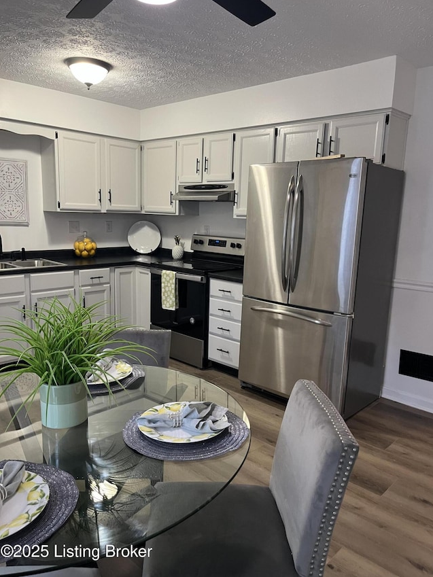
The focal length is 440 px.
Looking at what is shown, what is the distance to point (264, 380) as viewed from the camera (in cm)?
344

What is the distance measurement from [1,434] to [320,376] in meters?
2.16

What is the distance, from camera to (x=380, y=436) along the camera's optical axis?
2.94m

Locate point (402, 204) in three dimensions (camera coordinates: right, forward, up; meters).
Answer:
(1.39, 3.30, 0.63)

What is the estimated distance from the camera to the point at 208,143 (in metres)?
4.12

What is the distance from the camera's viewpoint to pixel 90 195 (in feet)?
14.5

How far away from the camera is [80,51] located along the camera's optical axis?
2.99 meters

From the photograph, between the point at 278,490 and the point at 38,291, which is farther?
the point at 38,291

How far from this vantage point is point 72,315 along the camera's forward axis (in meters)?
1.46

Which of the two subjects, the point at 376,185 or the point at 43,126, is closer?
the point at 376,185

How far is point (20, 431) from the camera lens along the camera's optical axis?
1469 millimetres

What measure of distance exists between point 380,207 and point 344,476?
2.22 m

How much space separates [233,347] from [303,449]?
8.05 feet

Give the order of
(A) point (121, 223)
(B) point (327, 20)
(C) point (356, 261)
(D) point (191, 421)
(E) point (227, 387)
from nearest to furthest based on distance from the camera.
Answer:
(D) point (191, 421) < (B) point (327, 20) < (C) point (356, 261) < (E) point (227, 387) < (A) point (121, 223)

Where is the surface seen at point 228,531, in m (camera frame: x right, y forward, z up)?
(0.04, 1.33, -0.73)

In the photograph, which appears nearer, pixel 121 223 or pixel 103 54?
pixel 103 54

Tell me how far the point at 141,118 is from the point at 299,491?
4369 mm

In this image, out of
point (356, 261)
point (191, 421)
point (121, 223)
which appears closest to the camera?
point (191, 421)

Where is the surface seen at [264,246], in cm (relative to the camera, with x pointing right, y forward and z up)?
(35, 328, 31)

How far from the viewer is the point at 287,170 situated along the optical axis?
307 cm

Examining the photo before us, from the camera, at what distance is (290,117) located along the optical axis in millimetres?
3474

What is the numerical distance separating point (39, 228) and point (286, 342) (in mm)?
2739

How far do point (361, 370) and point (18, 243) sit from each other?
10.9 feet
